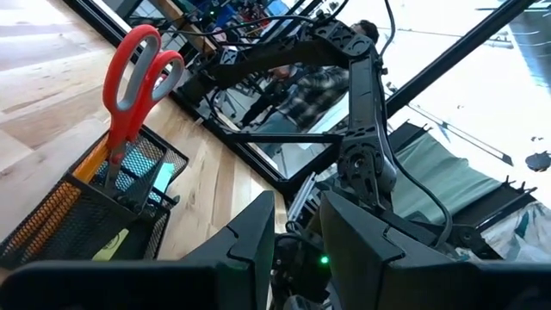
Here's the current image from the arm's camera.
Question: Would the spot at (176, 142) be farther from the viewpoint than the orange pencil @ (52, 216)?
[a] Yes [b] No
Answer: a

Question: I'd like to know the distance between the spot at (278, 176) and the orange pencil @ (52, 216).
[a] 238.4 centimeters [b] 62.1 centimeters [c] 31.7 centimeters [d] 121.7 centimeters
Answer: b

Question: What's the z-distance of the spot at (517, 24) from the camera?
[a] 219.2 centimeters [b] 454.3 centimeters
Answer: a

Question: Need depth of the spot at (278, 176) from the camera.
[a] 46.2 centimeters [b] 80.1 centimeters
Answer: b

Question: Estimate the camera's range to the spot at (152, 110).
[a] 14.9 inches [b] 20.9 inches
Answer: b

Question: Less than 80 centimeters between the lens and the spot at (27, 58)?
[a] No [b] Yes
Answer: b

